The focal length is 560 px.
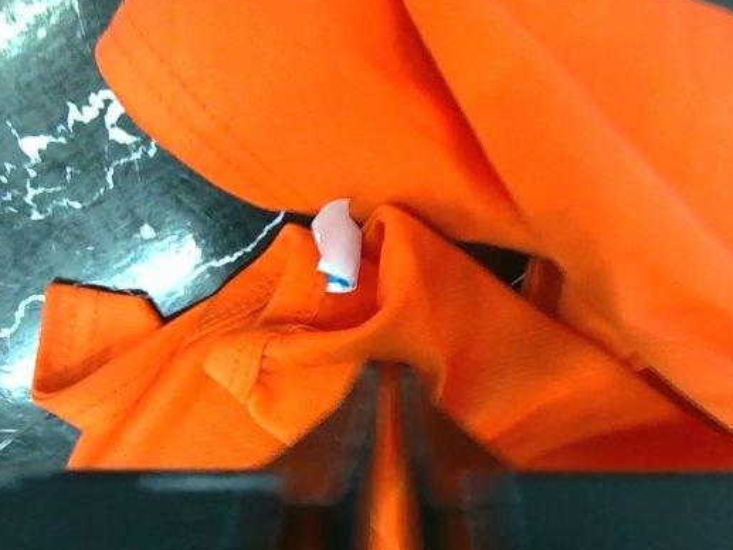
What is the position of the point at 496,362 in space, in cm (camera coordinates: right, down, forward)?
(3.7, 2.5, 15.4)

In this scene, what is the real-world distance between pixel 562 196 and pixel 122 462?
0.142 metres

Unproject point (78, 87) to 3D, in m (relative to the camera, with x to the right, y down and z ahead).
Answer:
(-0.079, -0.052, 0.159)

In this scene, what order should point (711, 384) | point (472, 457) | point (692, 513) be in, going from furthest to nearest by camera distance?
1. point (711, 384)
2. point (472, 457)
3. point (692, 513)

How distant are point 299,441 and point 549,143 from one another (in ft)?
0.295

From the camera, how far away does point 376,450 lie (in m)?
0.092

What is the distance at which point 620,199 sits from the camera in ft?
0.420

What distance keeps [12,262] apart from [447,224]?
128mm

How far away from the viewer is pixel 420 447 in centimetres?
8.7

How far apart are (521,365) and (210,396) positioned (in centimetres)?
9.1

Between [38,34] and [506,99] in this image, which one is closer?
[506,99]

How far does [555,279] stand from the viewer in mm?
180

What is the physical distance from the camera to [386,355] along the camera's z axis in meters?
0.143

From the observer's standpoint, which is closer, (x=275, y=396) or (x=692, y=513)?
(x=692, y=513)

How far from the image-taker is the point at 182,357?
16.4 cm

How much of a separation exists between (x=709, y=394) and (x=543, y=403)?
0.042 m

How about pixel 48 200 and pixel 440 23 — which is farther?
pixel 48 200

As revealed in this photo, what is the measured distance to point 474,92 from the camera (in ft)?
0.452

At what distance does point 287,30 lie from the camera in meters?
0.133

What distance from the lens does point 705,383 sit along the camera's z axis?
0.418ft

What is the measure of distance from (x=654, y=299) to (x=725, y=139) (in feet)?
0.249

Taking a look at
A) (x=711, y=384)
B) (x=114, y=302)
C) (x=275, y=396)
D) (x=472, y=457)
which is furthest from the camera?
(x=114, y=302)

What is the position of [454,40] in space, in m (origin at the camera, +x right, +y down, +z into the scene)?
(0.022, -0.057, 0.137)
